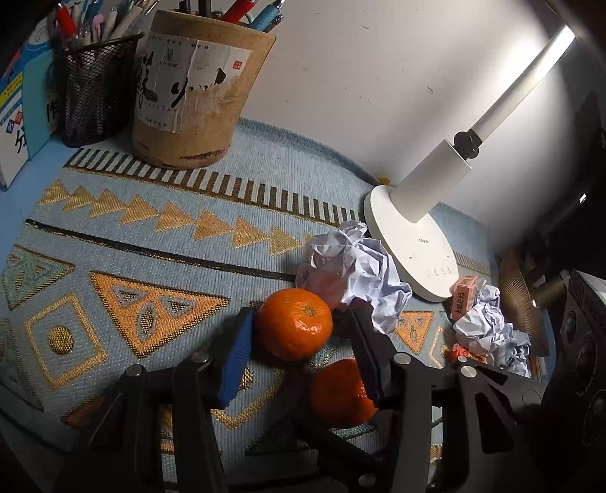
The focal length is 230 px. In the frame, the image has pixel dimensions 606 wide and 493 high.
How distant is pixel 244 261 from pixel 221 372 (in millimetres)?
85

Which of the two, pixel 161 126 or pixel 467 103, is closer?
pixel 161 126

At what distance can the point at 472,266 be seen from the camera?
34.1cm

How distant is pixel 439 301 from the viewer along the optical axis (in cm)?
21.4

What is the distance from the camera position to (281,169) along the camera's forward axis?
0.721ft

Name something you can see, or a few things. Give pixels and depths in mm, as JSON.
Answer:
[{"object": "patterned mat", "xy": [125, 242], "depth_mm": 112}]

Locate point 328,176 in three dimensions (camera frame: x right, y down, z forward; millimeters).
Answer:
(32, -86, 252)

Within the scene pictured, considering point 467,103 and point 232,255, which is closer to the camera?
point 232,255

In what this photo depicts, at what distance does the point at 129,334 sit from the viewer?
0.090 m

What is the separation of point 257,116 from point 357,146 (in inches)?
4.94

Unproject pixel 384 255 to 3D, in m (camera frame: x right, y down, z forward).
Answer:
(0.051, 0.001, 0.136)

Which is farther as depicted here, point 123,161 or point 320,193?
point 320,193

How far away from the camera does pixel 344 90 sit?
0.655 feet

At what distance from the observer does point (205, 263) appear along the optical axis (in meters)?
0.133

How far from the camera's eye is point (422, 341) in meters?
0.180

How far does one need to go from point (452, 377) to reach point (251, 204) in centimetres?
17.0

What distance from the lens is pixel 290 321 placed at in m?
0.103

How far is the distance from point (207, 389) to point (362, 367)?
60mm
